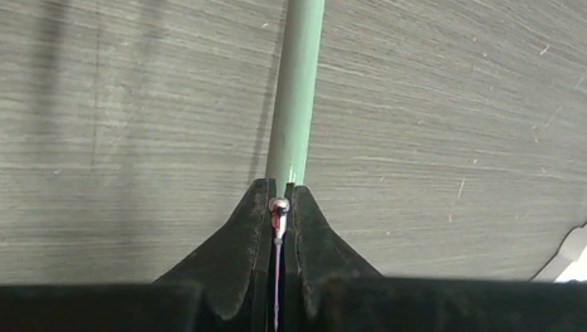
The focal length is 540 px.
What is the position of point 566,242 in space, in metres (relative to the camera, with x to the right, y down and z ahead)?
(0.314, 0.087, 0.636)

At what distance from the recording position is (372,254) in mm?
399

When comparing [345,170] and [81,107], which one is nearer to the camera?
[81,107]

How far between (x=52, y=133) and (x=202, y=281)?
167mm

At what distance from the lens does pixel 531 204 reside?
54.2cm

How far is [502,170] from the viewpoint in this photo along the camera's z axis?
478 millimetres

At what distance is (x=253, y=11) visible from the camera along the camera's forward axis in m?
0.258

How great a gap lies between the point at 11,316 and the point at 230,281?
0.049 metres

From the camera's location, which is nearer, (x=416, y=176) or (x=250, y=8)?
(x=250, y=8)

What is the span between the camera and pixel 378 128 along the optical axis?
35.2 cm

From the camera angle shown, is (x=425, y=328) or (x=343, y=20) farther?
(x=343, y=20)

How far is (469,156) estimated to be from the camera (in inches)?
17.13

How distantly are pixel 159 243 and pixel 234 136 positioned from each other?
0.217ft

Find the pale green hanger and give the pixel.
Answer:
[303, 27]

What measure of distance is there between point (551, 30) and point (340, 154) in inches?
9.27

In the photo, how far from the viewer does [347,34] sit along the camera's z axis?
302mm

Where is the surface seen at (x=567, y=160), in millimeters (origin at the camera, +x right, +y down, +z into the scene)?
(281, -6, 562)

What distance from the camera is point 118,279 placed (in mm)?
269
